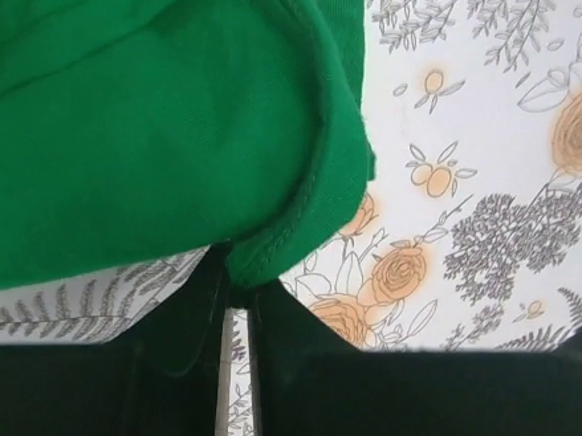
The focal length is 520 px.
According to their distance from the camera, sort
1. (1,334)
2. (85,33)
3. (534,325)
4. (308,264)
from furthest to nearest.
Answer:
(534,325)
(308,264)
(1,334)
(85,33)

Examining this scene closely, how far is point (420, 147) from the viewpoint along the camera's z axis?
207 mm

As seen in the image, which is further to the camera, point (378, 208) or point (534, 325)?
point (534, 325)

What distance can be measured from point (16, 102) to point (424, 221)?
162 mm

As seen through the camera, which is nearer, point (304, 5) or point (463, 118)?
point (304, 5)

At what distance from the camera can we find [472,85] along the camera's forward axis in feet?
0.673

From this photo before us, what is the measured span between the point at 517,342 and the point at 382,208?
124 millimetres

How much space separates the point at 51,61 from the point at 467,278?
19.7cm

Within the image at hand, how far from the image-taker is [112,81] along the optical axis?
0.432ft

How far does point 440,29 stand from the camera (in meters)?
0.190

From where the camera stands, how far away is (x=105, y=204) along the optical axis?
13.6 centimetres

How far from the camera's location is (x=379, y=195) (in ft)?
0.683

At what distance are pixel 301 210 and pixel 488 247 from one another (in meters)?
0.137

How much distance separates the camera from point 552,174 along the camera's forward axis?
0.790 ft

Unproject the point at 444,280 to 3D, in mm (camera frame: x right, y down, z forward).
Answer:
(68, 28, 240)

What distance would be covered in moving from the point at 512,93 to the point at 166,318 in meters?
0.180

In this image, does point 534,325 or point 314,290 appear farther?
point 534,325

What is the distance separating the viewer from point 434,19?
0.187 metres

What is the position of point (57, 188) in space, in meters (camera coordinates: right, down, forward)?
(-0.062, -0.008, 0.133)

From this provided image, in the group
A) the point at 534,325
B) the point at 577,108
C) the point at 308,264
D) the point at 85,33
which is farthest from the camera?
the point at 534,325

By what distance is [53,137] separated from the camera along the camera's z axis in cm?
13.0

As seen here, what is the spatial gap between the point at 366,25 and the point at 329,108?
56 millimetres

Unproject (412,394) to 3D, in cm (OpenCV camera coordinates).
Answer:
(0.7, 1.1, 3.3)
